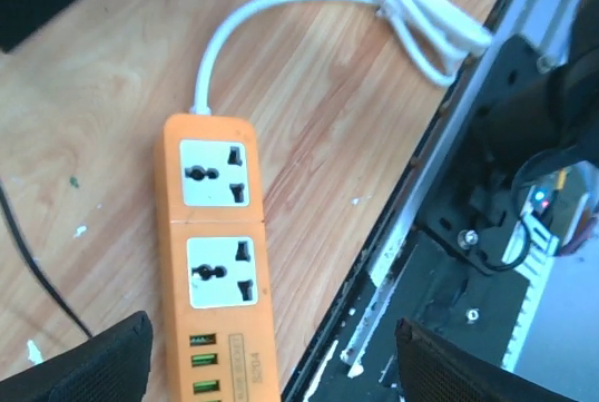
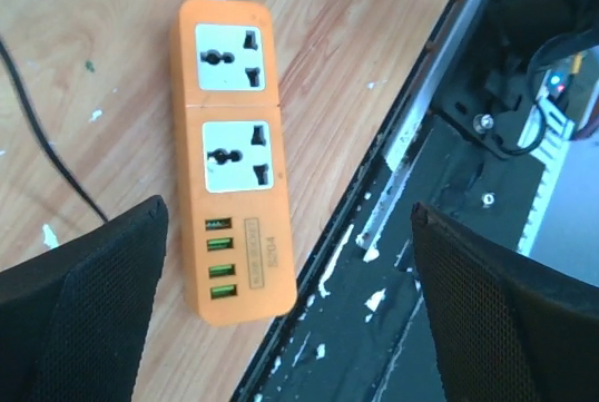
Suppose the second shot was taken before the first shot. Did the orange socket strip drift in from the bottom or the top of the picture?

the top

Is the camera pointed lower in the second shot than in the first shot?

yes

